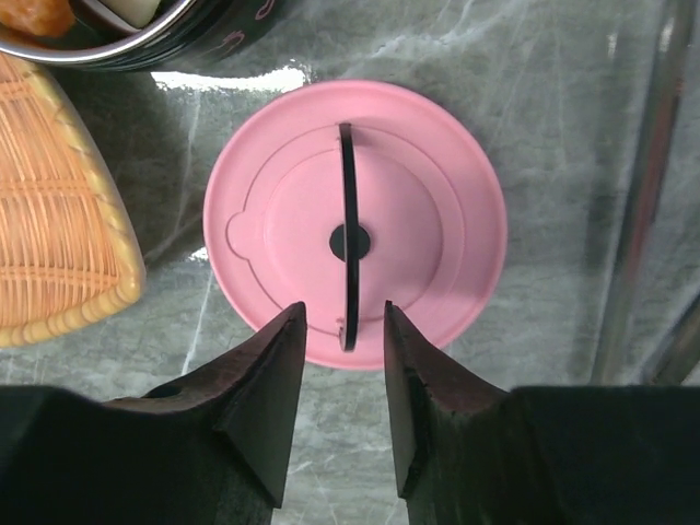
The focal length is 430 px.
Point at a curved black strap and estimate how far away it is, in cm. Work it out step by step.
Location: (348, 333)
Edge pixels: (349, 124), (350, 350)
Apparent span = sqrt((350 - 349)^2 + (350 - 124)^2) = 226 px
True span ≈ 8.1 cm
Depth = focal length * true span / apparent span = 430 * 8.1 / 226 = 15.4 cm
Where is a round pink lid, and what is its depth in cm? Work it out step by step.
Location: (431, 208)
Edge pixels: (215, 271), (495, 174)
Apparent span = sqrt((495 - 215)^2 + (271 - 174)^2) = 296 px
True span ≈ 12.0 cm
Depth = focal length * true span / apparent span = 430 * 12.0 / 296 = 17.4 cm
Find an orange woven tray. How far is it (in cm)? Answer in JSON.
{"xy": [71, 263], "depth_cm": 18.9}
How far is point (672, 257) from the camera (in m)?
0.181
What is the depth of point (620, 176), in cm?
17.1
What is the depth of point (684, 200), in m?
0.172
